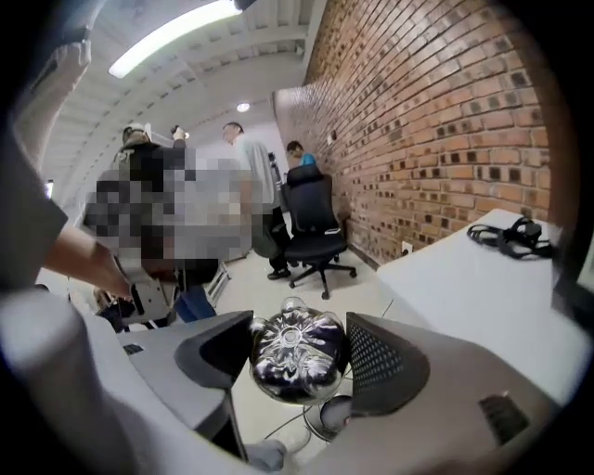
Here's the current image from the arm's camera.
> In this image, which is closer: the dark plastic bottle at pixel (297, 346) or point (359, 250)?
[a] point (359, 250)
[b] the dark plastic bottle at pixel (297, 346)
[b] the dark plastic bottle at pixel (297, 346)
> Camera-to-point (212, 332) range?
[a] 0.06 m
[b] 0.16 m
[c] 0.25 m
[d] 0.10 m
[a] 0.06 m
> Is point (357, 185) less than 1.7 m away from where the picture was taken?
[a] No
[b] Yes
[b] Yes
